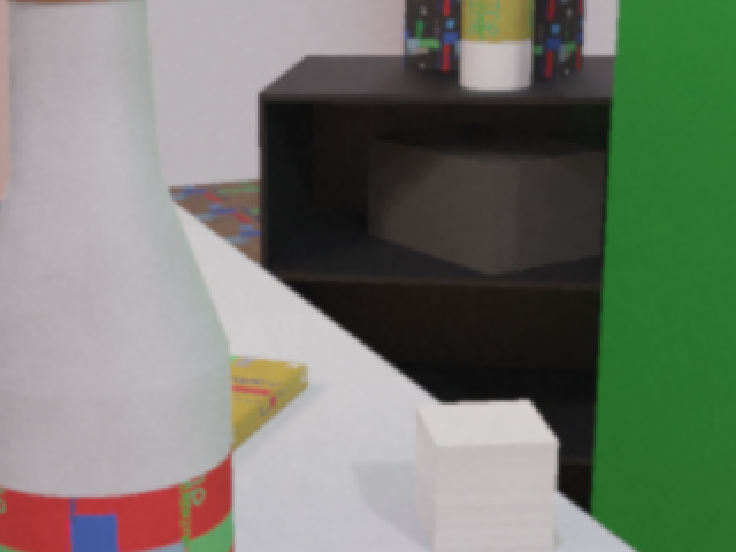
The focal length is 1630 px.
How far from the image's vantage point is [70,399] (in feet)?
1.064

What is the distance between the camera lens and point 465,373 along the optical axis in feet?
5.619

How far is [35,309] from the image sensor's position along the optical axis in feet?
1.071

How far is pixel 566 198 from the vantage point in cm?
149.9
